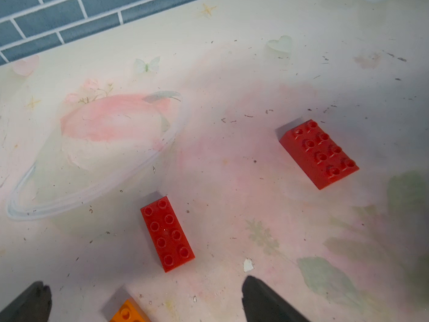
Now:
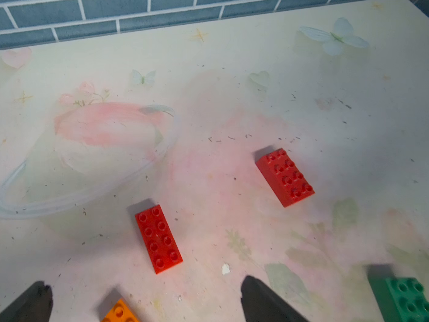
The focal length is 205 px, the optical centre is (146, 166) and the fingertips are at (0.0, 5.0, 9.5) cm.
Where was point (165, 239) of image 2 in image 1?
[173, 233]
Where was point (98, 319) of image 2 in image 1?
[106, 320]
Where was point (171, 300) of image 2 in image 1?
[185, 301]
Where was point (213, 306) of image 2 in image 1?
[235, 308]
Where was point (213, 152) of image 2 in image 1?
[228, 134]
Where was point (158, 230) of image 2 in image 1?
[166, 224]
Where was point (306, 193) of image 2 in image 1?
[348, 170]
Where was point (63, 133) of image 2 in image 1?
[69, 132]
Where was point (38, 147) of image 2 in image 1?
[46, 149]
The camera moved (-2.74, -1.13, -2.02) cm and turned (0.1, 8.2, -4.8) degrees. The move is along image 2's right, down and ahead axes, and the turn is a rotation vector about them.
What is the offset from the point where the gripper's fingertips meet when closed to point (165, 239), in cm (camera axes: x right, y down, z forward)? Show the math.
Match in image 1: (173, 233)
Lens distortion: small
With the camera's turn undone = (173, 233) rotated by (-0.1, -8.2, 4.8) degrees = (138, 234)
Disparity in x = 138 - 165 = -27 px
Pixels from centre = 138 - 146 = -8 px
Depth = (focal length * move right - pixels from centre * move ahead) / disparity = (205 * (-2.74) - (-8) * (-2.02)) / (-27) = (-561.7 - 16.16) / (-27) = -577.86 / (-27) = 21.4 cm
Right of the camera ~ 2.0 cm
Down from the camera ~ 7.1 cm
Offset = (right, down, depth) - fingertips = (2.0, 7.1, 21.4) - (0.0, 5.0, 9.5) = (2.0, 2.1, 11.9) cm
Between the fingers? no
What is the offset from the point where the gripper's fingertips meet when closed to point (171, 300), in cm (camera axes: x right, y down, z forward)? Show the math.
Match in image 1: (185, 301)
Lens distortion: small
With the camera's turn undone = (185, 301) rotated by (-0.1, -8.2, 4.8) degrees = (144, 301)
Disparity in x = 144 - 171 = -27 px
Pixels from centre = 144 - 146 = -2 px
Depth = (focal length * move right - pixels from centre * move ahead) / disparity = (205 * (-2.74) - (-2) * (-2.02)) / (-27) = (-561.7 - 4.04) / (-27) = -565.74 / (-27) = 21.0 cm
Right of the camera ~ 2.7 cm
Down from the camera ~ 12.8 cm
Offset = (right, down, depth) - fingertips = (2.7, 12.8, 21.0) - (0.0, 5.0, 9.5) = (2.7, 7.8, 11.5) cm
Between the fingers? no
